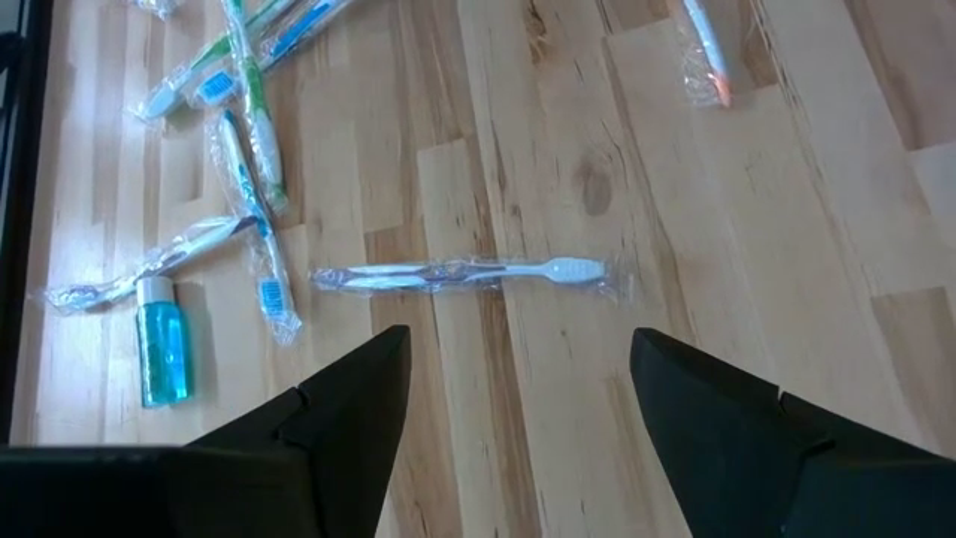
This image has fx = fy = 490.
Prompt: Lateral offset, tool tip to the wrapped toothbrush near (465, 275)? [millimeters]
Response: 20 mm to the left

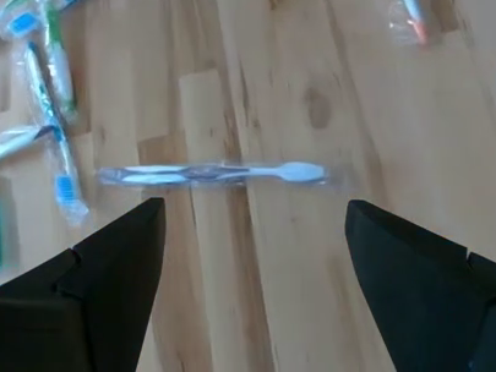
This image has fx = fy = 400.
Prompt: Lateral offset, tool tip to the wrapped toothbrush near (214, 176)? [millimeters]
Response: 17 mm to the left

